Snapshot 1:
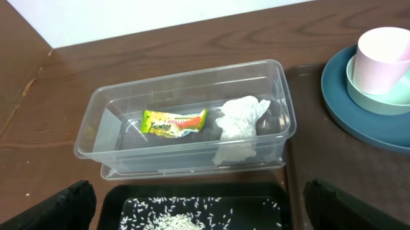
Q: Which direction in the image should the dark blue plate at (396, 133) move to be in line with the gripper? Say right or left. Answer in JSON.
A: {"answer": "left"}
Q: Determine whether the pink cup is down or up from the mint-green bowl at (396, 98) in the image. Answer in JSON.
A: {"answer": "up"}
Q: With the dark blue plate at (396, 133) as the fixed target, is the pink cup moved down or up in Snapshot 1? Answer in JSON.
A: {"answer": "down"}
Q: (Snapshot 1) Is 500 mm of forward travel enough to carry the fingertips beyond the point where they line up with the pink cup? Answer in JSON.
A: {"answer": true}
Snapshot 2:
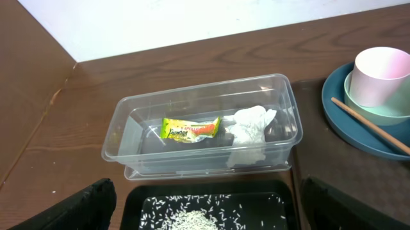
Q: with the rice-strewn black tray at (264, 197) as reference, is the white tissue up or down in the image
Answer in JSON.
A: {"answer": "up"}
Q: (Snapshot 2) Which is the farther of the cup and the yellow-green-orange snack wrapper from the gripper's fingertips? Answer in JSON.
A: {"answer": "cup"}
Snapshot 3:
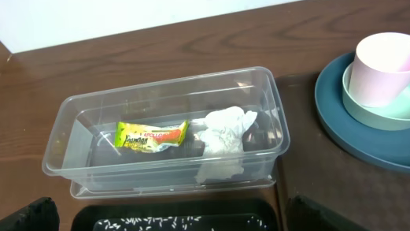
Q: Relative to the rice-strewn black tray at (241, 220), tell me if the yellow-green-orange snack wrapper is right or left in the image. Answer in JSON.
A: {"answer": "left"}
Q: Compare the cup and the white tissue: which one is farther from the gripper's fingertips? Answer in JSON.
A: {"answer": "cup"}
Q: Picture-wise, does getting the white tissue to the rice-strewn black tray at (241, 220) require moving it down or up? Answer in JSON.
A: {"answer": "down"}
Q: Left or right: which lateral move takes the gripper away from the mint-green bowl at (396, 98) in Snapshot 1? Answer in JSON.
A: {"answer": "left"}
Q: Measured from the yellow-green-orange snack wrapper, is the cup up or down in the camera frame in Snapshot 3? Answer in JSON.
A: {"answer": "up"}
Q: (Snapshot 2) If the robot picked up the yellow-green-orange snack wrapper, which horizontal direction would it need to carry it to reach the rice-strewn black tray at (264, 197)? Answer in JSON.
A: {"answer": "right"}
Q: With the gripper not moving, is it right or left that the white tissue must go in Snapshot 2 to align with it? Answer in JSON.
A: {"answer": "left"}
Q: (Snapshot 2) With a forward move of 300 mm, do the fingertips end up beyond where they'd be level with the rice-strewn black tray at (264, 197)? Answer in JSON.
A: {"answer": true}
